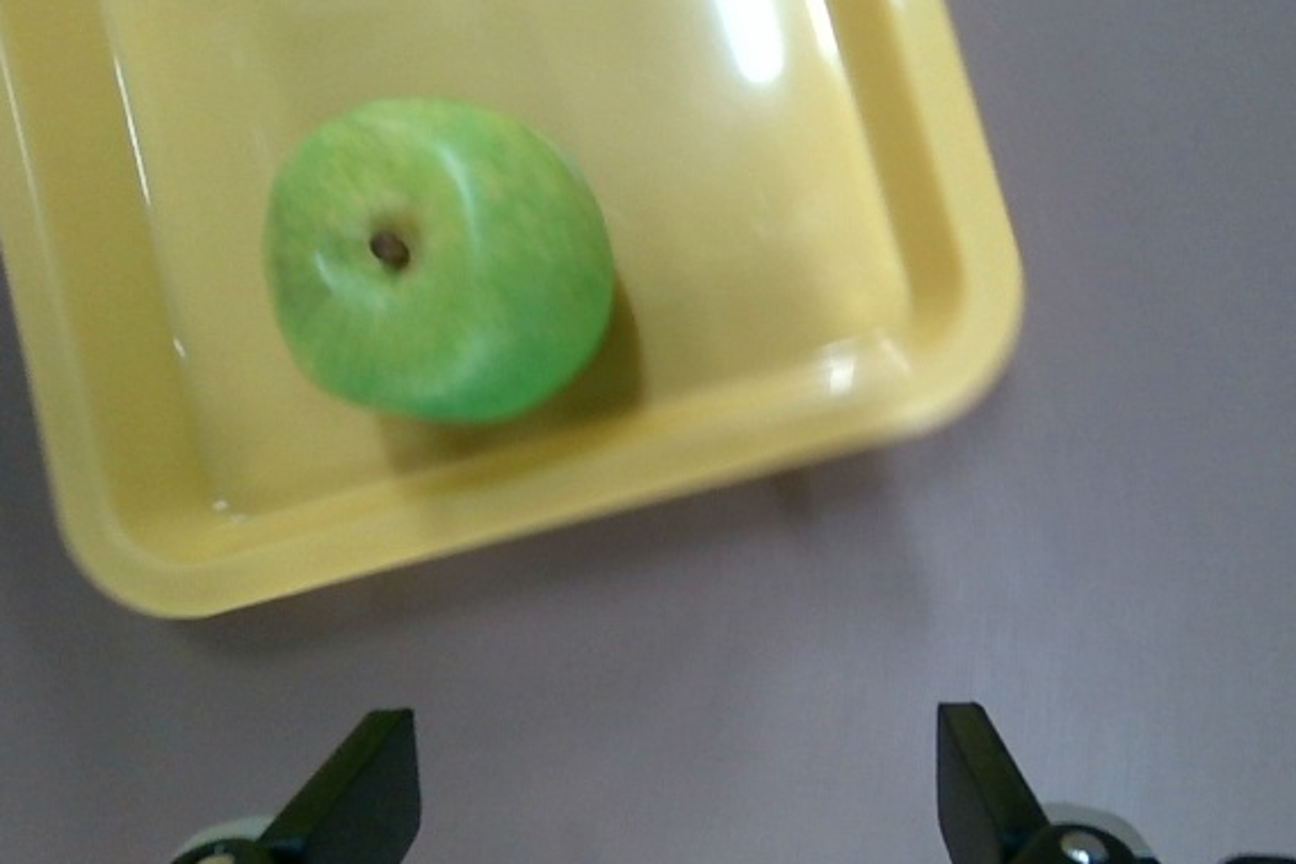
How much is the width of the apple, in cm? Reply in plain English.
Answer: Close to 7.8 centimetres.
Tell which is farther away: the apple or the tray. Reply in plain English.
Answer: I think the tray.
